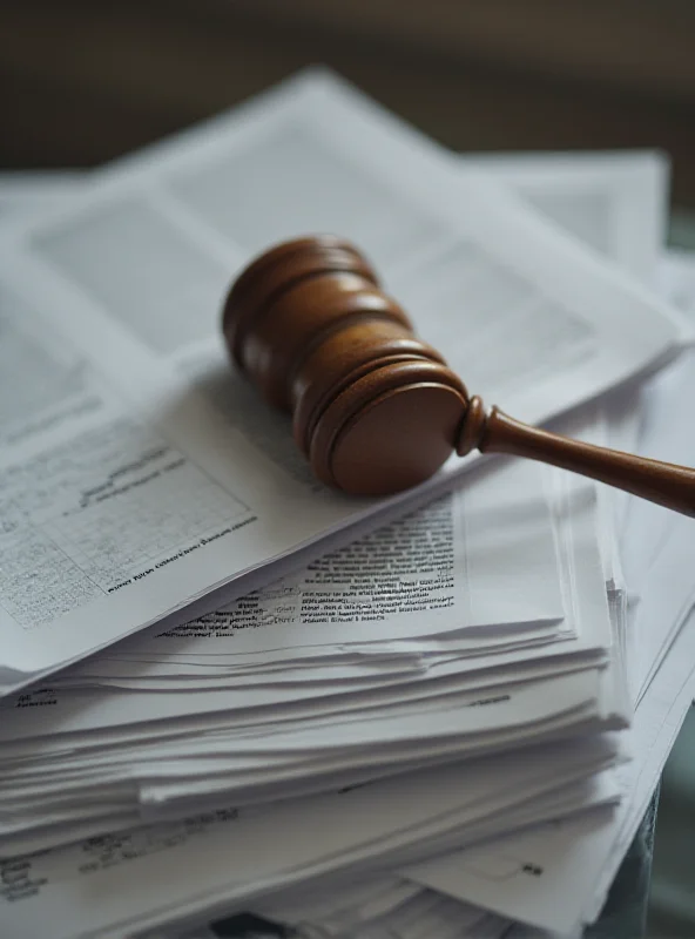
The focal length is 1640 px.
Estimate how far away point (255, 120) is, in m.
0.63
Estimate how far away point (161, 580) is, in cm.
45.9
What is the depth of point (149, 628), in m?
0.45
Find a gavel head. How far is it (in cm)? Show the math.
Pixel: (343, 367)
Edge pixels: (258, 257), (427, 478)
Size in the image = √((427 − 258)² + (478 − 257)²) = 278 px
Actual size ≈ 8.0 cm
Depth = focal length × actual size ÷ size in the image = 1640 × 8.0 ÷ 278 = 47.2 cm
